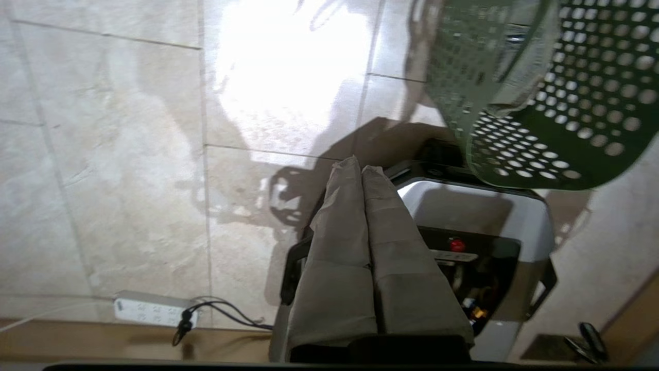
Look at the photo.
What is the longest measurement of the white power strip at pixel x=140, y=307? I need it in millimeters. Probably 181 millimeters.
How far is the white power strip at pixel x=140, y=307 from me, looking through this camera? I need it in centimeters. Approximately 94.8 centimeters.
